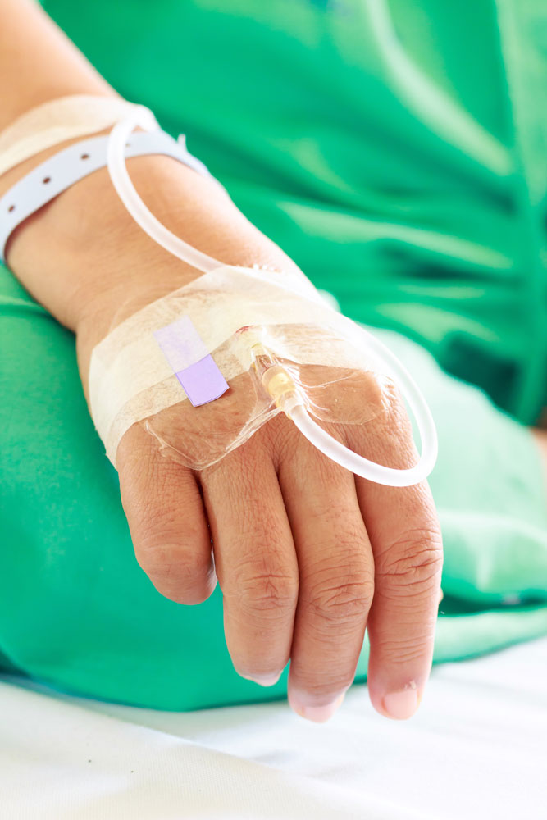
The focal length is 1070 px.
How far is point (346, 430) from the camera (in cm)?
31.6
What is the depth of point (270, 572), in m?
0.297
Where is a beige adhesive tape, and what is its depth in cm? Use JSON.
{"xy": [217, 325], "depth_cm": 32.6}
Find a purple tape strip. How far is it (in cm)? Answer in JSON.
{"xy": [191, 362], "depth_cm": 32.1}
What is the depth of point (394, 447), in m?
0.316
